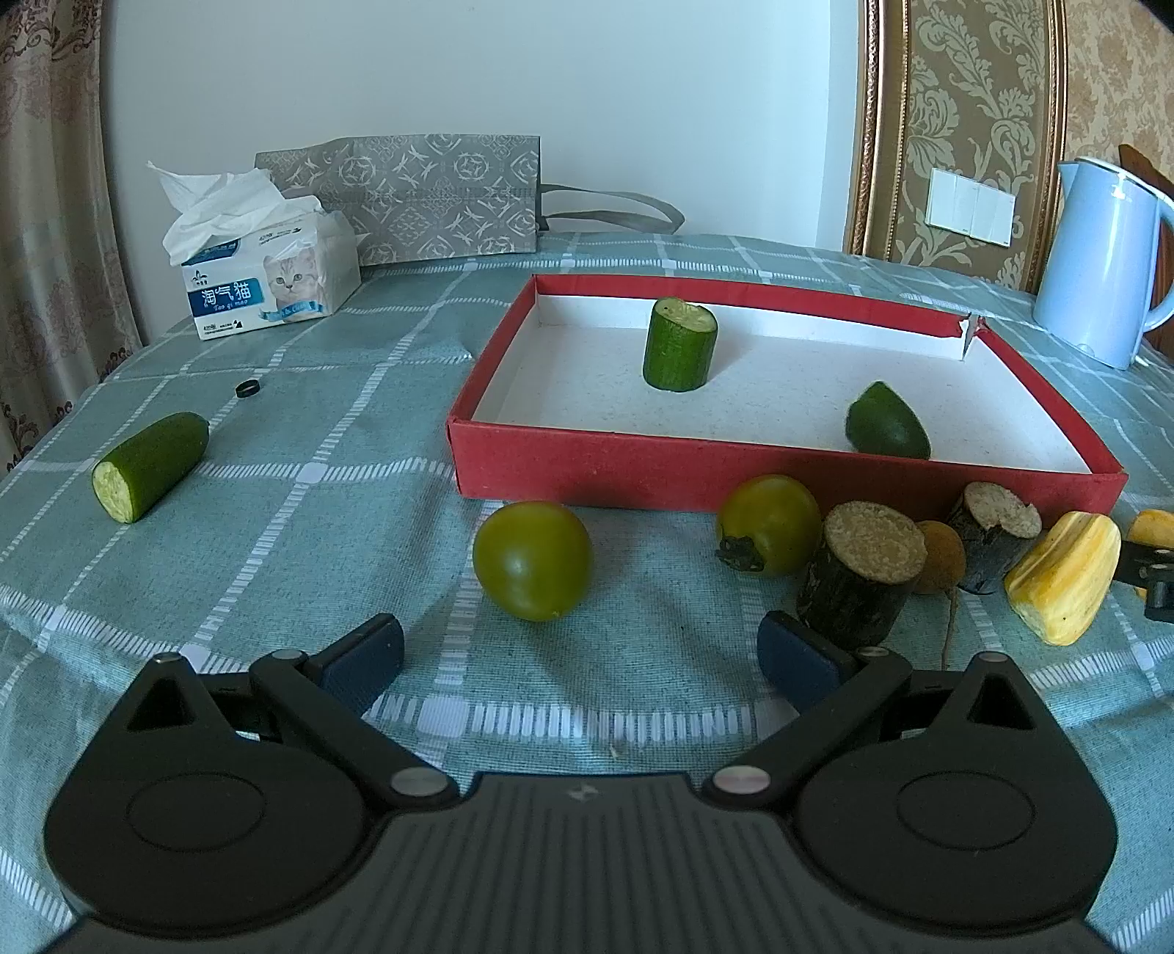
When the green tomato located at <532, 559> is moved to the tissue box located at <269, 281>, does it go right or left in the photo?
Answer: left
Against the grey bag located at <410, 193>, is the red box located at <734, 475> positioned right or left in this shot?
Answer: right
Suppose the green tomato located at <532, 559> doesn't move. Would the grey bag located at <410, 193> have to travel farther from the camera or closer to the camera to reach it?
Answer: closer
